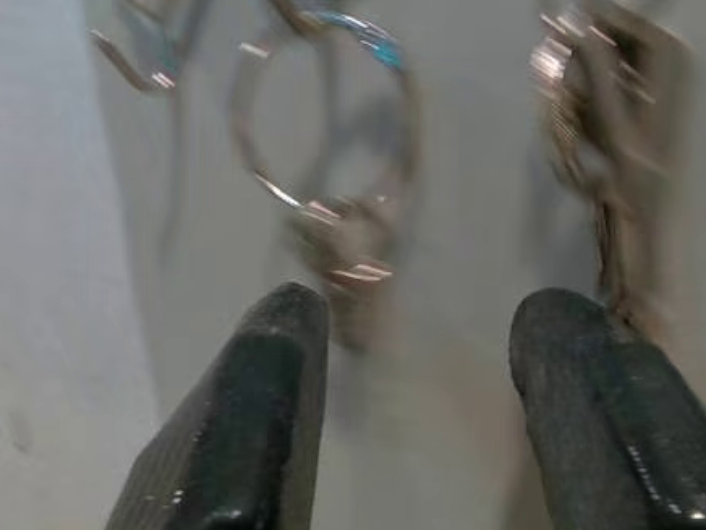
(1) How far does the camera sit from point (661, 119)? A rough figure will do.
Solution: 98 mm.
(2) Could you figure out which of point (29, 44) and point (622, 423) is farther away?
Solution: Point (29, 44).
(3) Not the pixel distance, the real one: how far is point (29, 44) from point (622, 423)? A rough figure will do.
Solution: 261 mm.
